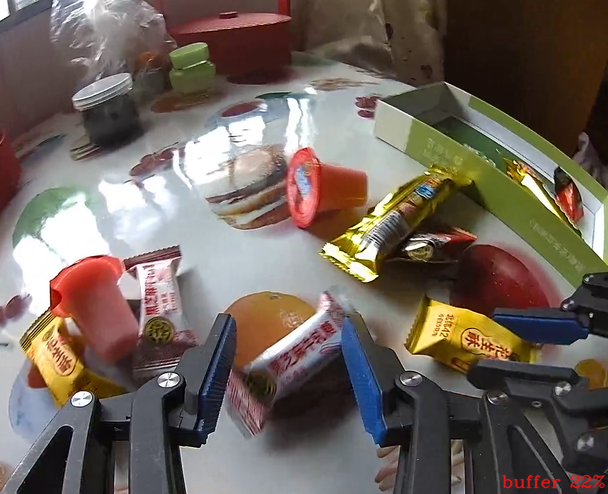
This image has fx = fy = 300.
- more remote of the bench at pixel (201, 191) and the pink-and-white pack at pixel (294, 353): the bench
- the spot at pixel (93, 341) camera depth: 106 millimetres
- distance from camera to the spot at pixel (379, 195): 210 millimetres
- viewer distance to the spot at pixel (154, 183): 211 millimetres
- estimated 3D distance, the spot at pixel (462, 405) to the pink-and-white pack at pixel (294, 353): 69 millimetres
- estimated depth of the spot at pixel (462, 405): 70 millimetres
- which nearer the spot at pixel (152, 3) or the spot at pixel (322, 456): the spot at pixel (322, 456)
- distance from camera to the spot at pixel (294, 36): 647 millimetres
